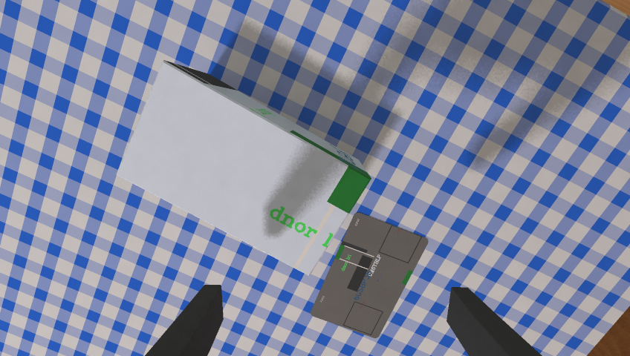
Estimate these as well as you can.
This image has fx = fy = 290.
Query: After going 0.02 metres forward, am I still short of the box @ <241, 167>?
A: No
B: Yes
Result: B
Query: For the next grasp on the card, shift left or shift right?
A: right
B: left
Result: A
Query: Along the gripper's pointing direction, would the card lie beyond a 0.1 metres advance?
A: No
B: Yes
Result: A
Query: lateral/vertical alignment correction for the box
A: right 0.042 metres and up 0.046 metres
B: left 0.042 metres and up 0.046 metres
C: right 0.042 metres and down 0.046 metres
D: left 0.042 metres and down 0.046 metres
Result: B
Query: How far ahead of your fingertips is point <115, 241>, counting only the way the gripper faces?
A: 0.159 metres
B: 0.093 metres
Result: B
